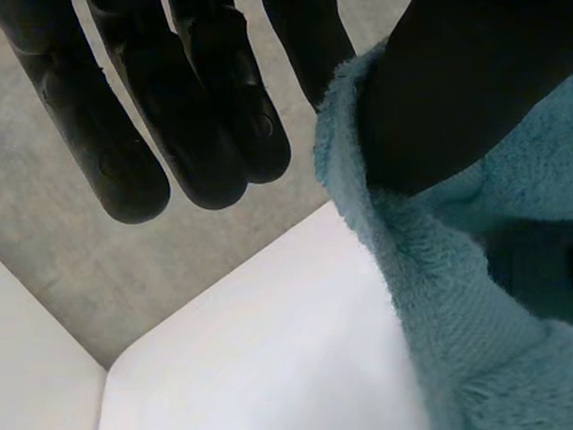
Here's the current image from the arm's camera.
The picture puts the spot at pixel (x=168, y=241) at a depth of 0.713 metres.
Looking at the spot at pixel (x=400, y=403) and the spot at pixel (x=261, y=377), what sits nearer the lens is the spot at pixel (x=400, y=403).
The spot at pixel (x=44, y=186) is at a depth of 0.657 metres.
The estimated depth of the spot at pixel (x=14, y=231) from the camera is 0.662 metres.
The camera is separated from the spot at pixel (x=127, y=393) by 0.620 metres.
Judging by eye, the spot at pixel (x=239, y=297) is 0.660 metres from the camera.
